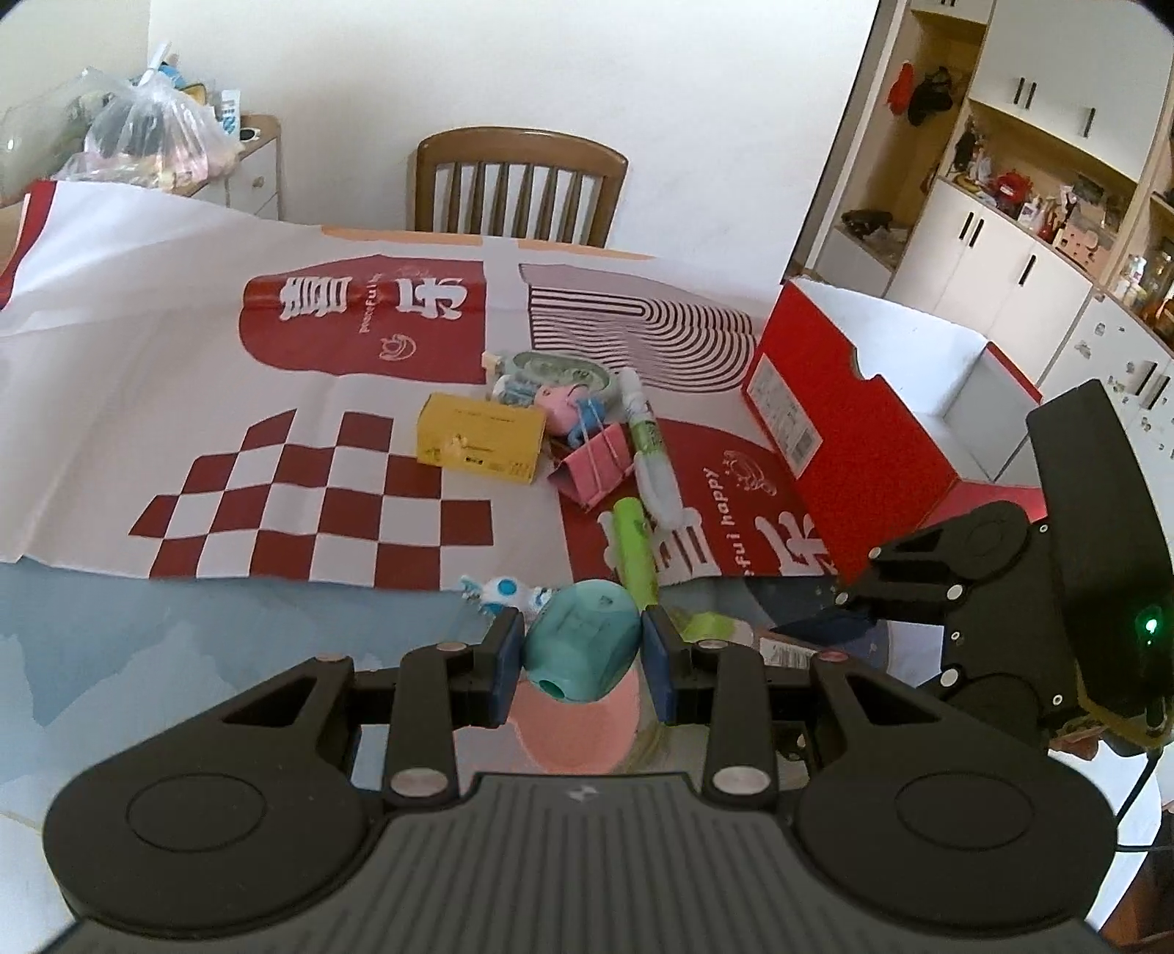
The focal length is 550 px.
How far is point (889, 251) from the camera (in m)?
2.31
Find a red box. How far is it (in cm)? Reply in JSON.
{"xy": [894, 415], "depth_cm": 26.9}
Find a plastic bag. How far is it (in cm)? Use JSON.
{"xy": [185, 150], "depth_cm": 53.4}
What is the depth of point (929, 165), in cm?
208.7
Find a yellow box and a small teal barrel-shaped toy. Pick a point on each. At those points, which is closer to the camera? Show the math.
Yellow box: at (491, 439), depth ≈ 29.8 cm
Small teal barrel-shaped toy: at (580, 647), depth ≈ 13.9 cm
Compare the depths: 13.9 < 29.8
Answer: small teal barrel-shaped toy
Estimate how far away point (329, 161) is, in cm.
94.0
